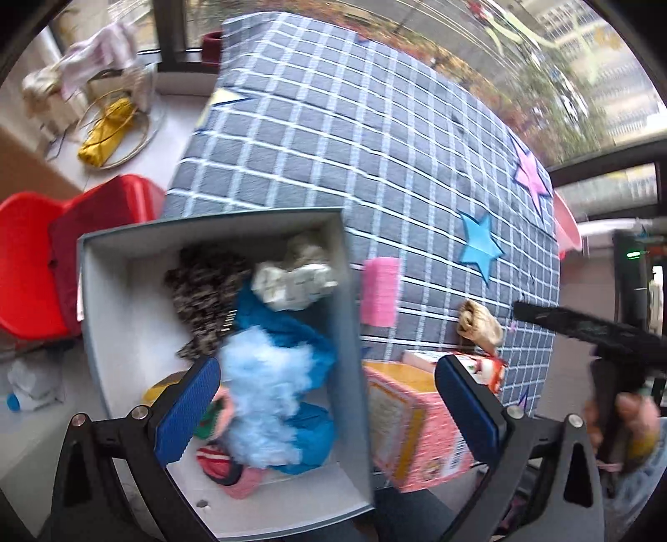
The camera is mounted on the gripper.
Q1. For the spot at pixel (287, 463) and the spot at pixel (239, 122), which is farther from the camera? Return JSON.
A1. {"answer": "spot at pixel (239, 122)"}

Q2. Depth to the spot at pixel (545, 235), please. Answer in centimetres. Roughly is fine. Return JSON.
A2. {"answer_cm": 44}

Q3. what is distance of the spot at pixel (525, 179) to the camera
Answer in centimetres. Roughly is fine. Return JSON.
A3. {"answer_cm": 42}

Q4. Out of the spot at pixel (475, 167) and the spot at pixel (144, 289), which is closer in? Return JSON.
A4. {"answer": "spot at pixel (144, 289)"}

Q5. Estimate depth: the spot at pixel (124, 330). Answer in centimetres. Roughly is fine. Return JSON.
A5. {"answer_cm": 18}

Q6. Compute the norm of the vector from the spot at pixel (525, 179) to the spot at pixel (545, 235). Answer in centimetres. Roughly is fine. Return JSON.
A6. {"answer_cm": 14}

